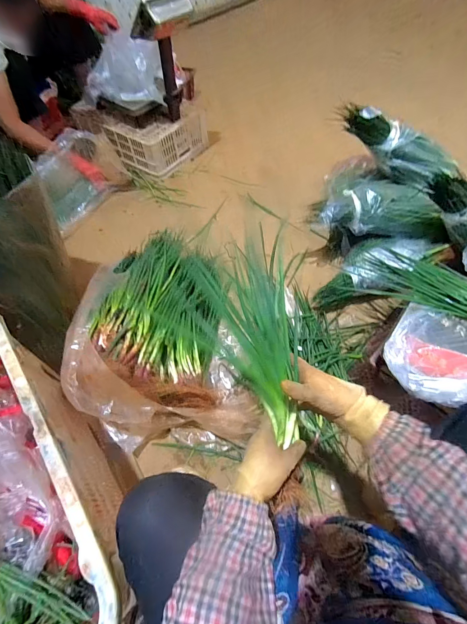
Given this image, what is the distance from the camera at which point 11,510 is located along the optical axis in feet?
1.86

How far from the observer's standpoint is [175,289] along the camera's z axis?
0.82 m

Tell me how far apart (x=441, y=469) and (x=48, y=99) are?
1.74 m

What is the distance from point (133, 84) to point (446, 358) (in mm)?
1506

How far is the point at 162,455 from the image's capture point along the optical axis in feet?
2.63

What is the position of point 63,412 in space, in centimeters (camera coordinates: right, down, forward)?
(-39.0, 23.0, 68.0)

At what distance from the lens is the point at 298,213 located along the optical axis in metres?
1.26

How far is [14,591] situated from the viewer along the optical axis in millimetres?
517

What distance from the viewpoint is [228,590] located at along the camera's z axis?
11.72 inches

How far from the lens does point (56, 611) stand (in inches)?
20.53

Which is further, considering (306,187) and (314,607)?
(306,187)

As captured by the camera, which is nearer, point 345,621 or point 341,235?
point 345,621

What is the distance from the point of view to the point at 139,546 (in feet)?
1.22

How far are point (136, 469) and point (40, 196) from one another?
2.414 feet

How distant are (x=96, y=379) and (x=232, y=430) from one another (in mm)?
349

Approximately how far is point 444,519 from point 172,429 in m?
0.66

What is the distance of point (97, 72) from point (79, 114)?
28.5cm

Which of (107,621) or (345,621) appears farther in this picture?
(107,621)

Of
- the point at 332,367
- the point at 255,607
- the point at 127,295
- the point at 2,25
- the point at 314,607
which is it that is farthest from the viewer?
the point at 2,25

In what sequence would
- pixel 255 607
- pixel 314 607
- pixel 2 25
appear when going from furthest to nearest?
pixel 2 25 → pixel 314 607 → pixel 255 607

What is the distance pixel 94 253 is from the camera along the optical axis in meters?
1.23

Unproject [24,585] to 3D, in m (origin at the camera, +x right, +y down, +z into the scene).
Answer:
(-0.371, 0.485, 0.525)

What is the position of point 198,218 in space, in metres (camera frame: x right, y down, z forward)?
(-0.150, -0.397, 1.257)
